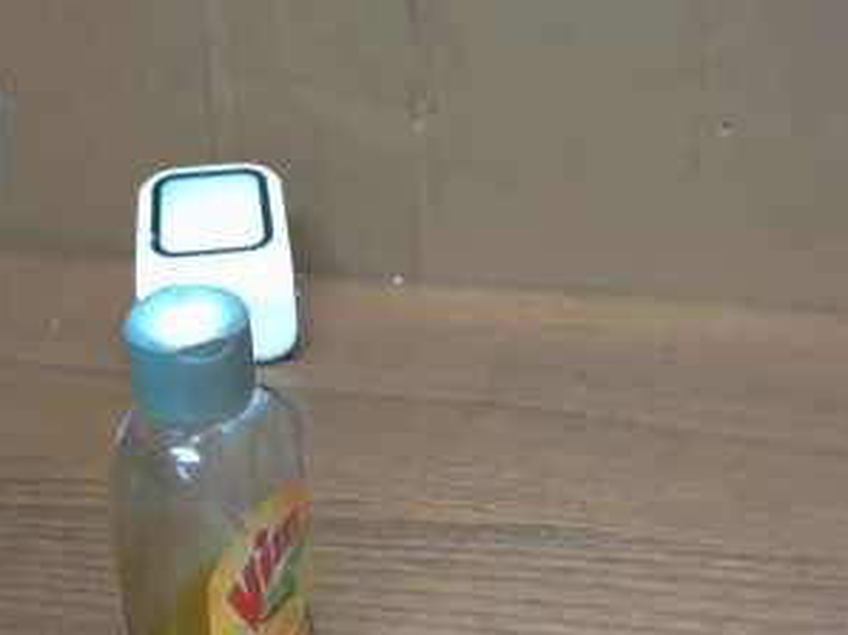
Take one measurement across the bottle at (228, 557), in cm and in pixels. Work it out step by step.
Real size ≈ 5.0 cm
Edges: (120, 569), (307, 550)
Size in pixels = √((307 - 120)² + (569 - 550)²) = 188 px
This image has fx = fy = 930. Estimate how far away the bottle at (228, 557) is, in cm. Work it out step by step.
Depth = focal length · real size / size in pixels = 930 · 5.0 / 188 = 24.7 cm
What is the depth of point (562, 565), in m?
0.38
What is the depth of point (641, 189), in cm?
59.0
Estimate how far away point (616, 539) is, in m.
0.40
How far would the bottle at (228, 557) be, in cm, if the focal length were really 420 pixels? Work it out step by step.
Depth = focal length · real size / size in pixels = 420 · 5.0 / 188 = 11.2 cm
